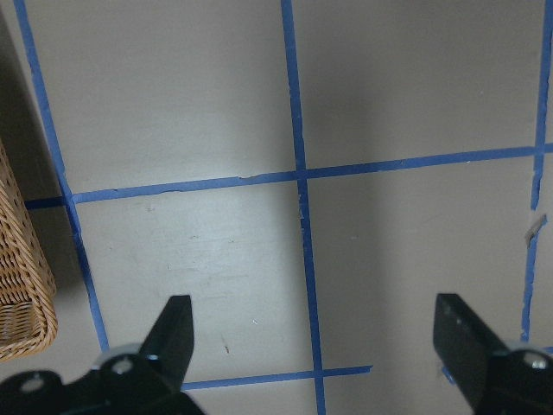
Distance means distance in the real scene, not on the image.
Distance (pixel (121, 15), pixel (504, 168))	39.4 cm.
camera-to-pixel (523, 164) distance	40.6 cm.
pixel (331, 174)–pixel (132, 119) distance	20.0 cm.
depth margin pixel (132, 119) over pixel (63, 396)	29.4 cm.
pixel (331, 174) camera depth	40.6 cm.
